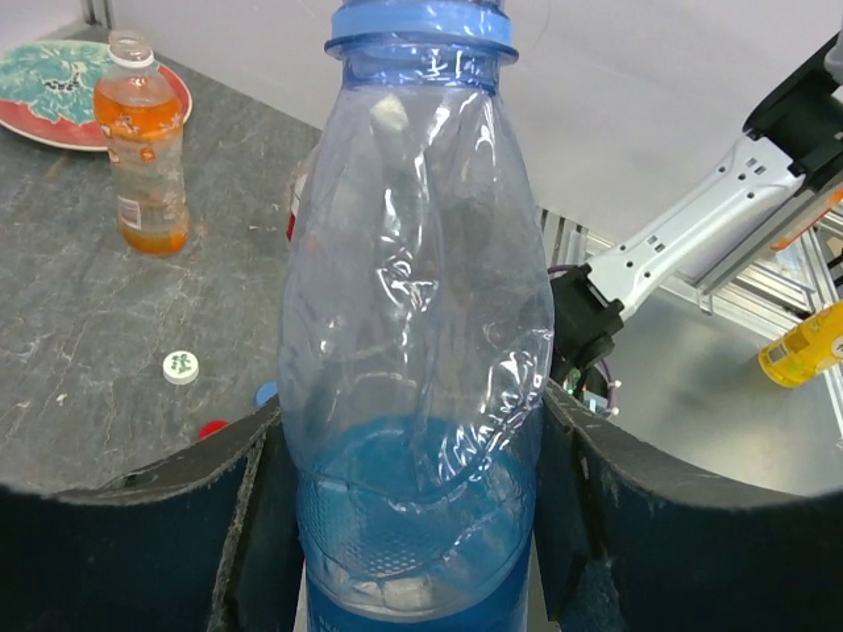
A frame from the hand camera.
If you rotated this photo by 180 degrees, would the bottle @ <136, 104> be the lower of the two, compared with the white cap @ <179, 365>?
[1] yes [2] no
Answer:
[1] yes
Which answer, left or right, is the mistaken side of the gripper where the bottle @ <136, 104> sits in the camera view?
[1] left [2] right
Answer:
[2] right
If pixels are streamed from the bottom row upward, does the bottle @ <136, 104> arrive after the white cap @ <179, 365>?
[1] no [2] yes
Answer:
[2] yes
